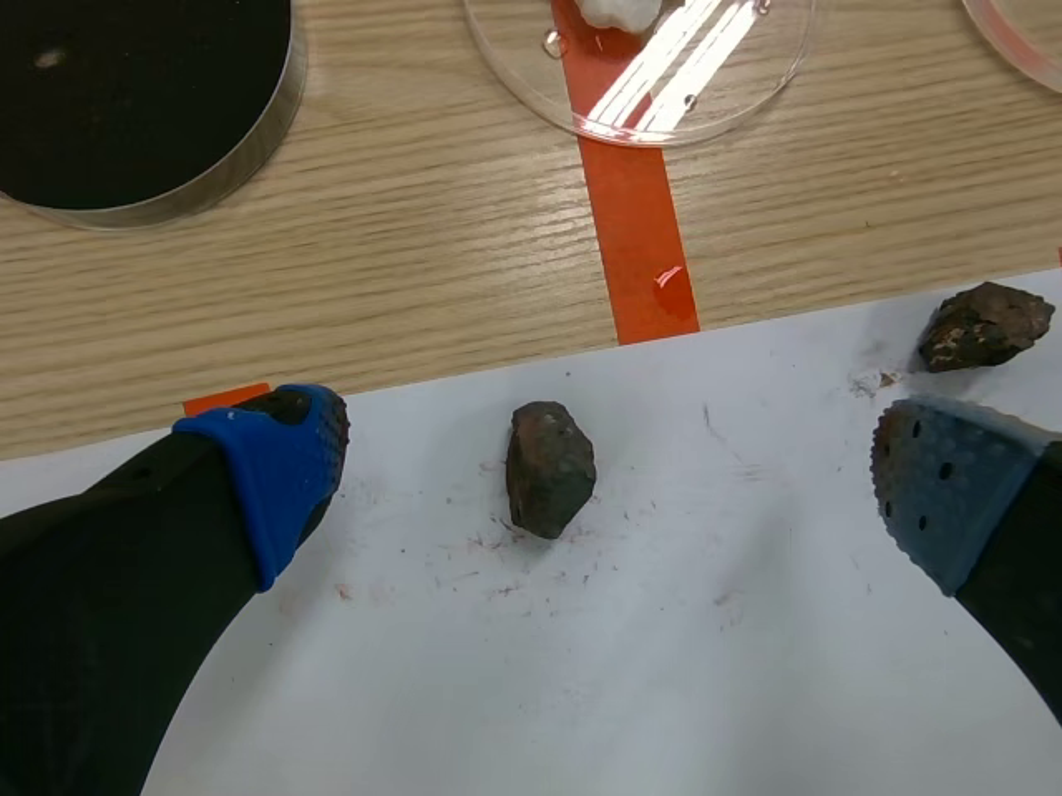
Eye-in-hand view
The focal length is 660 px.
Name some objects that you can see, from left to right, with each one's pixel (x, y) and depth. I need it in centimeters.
orange tape strip: [194, 407], 14.6 cm
dark brown rock: [550, 461], 12.8 cm
orange tape strip: [651, 294], 15.5 cm
clear petri dish: [701, 68], 16.0 cm
white paper sheet: [732, 611], 15.0 cm
dark brown rock: [988, 324], 14.1 cm

